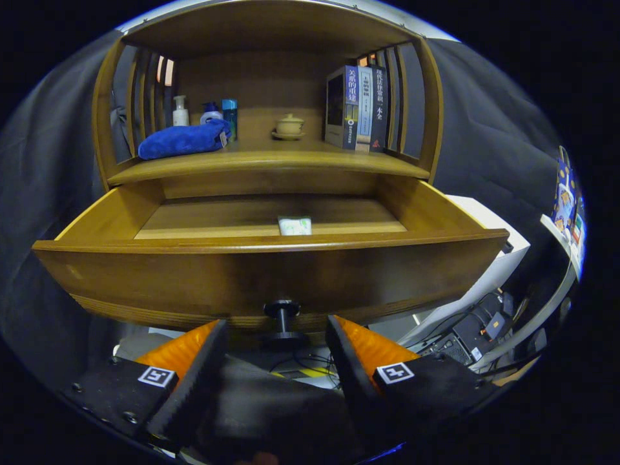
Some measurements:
**Next: pixel 159,272 or the bench at pixel 265,157, which is closer to the camera?**
Pixel 159,272

**From where this photo was taken, how far away is the lidded cup at pixel 289,125? (Unit: meters)**
Roughly 0.470 m

**Estimate, in the real 3D scene, the distance from the lidded cup at pixel 289,125 to pixel 380,120. (Unit: meters)**
Roughly 0.224 m

**Tell me the distance from the viewpoint to the folded blue towel at pixel 183,139. (Unit: meters)**
Roughly 0.307 m

**Which lies at the greater depth: pixel 380,120 or pixel 440,224?**
Pixel 380,120

